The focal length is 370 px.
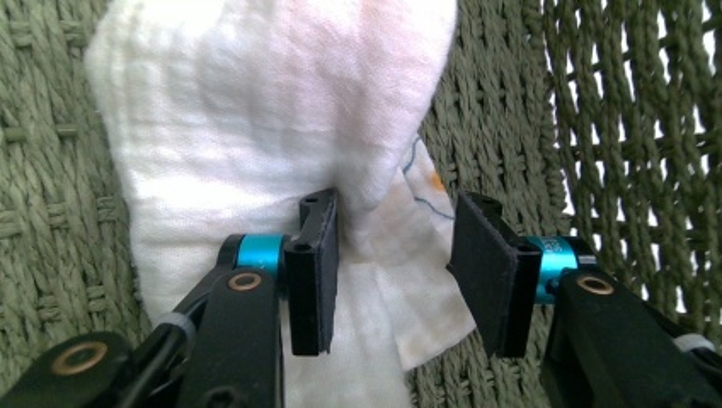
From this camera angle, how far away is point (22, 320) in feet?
0.296

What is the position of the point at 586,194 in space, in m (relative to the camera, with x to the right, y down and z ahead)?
(0.082, -0.003, 0.132)

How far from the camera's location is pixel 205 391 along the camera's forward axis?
0.047 m

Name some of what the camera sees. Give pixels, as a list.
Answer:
- cloth [256, 109]

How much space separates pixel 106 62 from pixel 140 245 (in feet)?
0.135

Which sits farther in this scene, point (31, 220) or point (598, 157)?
point (598, 157)

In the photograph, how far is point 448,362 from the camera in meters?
0.128

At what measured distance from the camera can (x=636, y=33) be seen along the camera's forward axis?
0.350 ft

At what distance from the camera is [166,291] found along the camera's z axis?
82 millimetres

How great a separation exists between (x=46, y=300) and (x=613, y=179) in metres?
0.168

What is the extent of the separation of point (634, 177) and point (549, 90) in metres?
0.045

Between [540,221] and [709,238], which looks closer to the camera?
[709,238]

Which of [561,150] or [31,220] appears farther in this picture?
[561,150]

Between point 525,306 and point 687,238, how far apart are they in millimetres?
71

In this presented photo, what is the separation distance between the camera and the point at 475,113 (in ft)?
0.425

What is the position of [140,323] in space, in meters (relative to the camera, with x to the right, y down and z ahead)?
(-0.057, 0.032, 0.096)

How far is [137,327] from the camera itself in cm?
9.6

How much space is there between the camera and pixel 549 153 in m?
0.141
